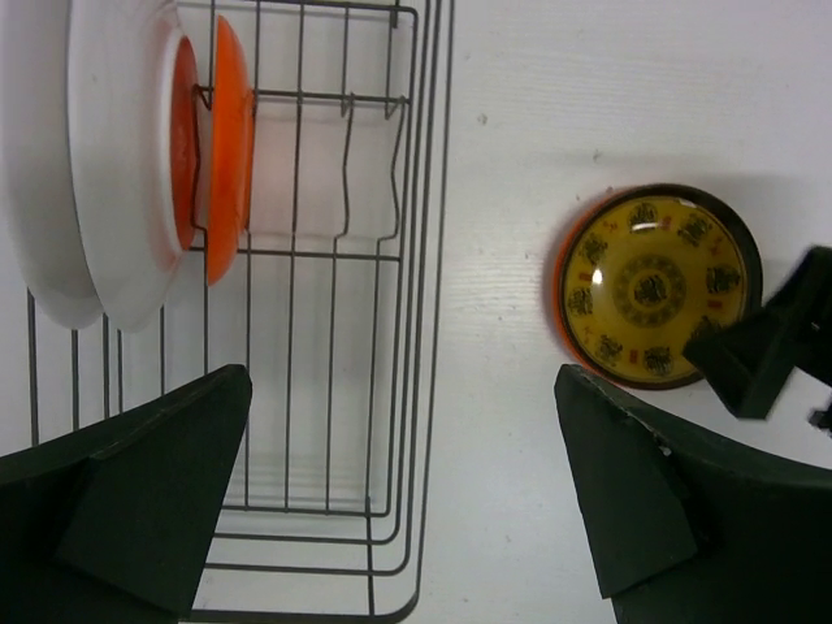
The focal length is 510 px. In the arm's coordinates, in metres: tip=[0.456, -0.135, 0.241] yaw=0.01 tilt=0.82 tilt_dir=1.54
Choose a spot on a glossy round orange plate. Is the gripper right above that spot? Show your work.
Glossy round orange plate: pixel (659, 267)
Going straight down, the gripper lands at: (401, 319)
Gap right in the image ≈ 0.192 m
Gap up in the image ≈ 0.036 m
Image right, in the arm's axes = (cos(yaw), sin(yaw)) = (cos(0.01), sin(0.01)) = (1.000, 0.010)
Image up, in the arm's axes = (-sin(yaw), cos(yaw)) = (-0.010, 1.000)
Move = gap right × image right + gap up × image up = 0.192 × (1.000, 0.010) + 0.036 × (-0.010, 1.000) = (0.192, 0.038) m
New position = tip + move = (0.456, -0.135) + (0.192, 0.038) = (0.648, -0.097) m
Distance to move = √(0.192² + 0.038²) = 0.196 m
Lined up (within 0.02 m)? 0.196 ≥ 0.02, so no
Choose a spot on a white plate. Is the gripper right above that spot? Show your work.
White plate: pixel (122, 39)
Going straight down, the gripper lands at: (401, 319)
Gap right in the image ≈ -0.108 m
Gap up in the image ≈ 0.123 m
Image right, in the arm's axes = (cos(yaw), sin(yaw)) = (cos(0.01), sin(0.01)) = (1.000, 0.010)
Image up, in the arm's axes = (-sin(yaw), cos(yaw)) = (-0.010, 1.000)
Move = gap right × image right + gap up × image up = -0.108 × (1.000, 0.010) + 0.123 × (-0.010, 1.000) = (-0.109, 0.122) m
New position = tip + move = (0.456, -0.135) + (-0.109, 0.122) = (0.347, -0.013) m
Distance to move = √((-0.109)² + 0.122²) = 0.164 m
Lined up (within 0.02 m)? 0.164 ≥ 0.02, so no
